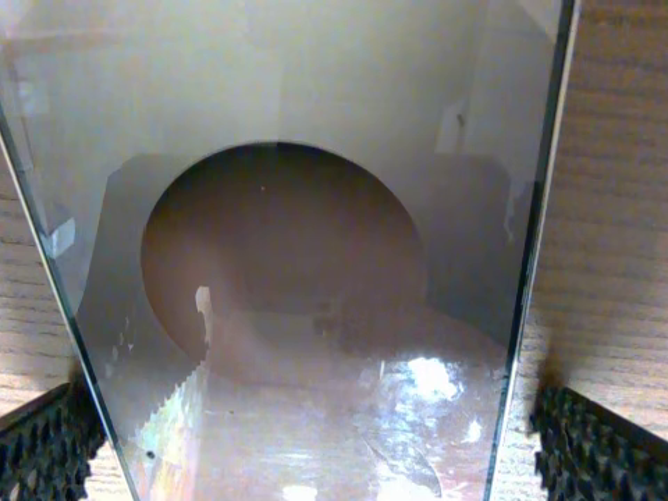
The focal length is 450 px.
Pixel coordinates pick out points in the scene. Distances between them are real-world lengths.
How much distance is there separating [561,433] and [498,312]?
3.4cm

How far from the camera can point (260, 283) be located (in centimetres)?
7.6

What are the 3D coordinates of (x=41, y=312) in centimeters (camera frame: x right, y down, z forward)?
(-5.6, 1.2, 8.5)

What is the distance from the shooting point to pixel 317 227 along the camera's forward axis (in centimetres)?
7.2

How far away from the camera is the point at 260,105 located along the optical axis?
63mm

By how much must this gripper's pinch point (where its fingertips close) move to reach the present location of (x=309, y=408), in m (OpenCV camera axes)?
(-0.002, -0.003, -0.007)

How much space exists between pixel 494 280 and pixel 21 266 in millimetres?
84

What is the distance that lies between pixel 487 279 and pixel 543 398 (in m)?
0.037

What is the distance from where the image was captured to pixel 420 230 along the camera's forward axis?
2.85 inches

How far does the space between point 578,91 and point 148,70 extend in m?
0.063

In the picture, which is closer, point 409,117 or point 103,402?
point 409,117

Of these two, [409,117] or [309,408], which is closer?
[409,117]

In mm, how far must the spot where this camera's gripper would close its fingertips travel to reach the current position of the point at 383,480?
21

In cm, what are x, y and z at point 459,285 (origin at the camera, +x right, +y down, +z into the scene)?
(2.1, 0.6, 7.7)

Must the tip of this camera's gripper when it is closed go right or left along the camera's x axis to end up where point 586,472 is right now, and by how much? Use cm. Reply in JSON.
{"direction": "right", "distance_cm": 4.9}

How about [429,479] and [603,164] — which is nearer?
[603,164]

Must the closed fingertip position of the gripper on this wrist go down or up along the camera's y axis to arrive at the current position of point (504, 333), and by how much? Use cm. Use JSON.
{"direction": "up", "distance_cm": 1.9}

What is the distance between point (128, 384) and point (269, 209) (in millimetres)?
45

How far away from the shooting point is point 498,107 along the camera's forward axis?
6.4 centimetres

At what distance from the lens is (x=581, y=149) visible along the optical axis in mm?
73

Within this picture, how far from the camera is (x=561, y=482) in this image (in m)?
0.091

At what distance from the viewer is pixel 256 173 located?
0.068m

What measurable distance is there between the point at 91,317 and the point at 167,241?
21 millimetres

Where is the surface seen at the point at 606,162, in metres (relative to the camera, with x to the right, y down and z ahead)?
(0.044, -0.014, 0.073)

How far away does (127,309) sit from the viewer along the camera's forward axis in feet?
0.253
